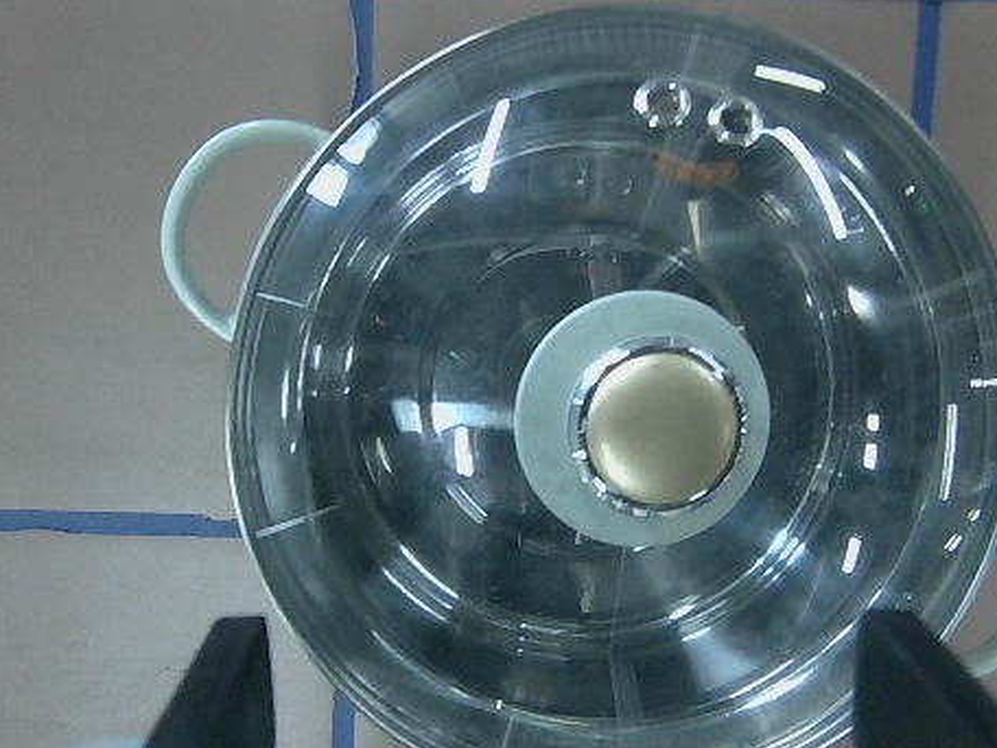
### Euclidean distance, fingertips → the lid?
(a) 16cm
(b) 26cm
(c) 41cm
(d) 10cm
d

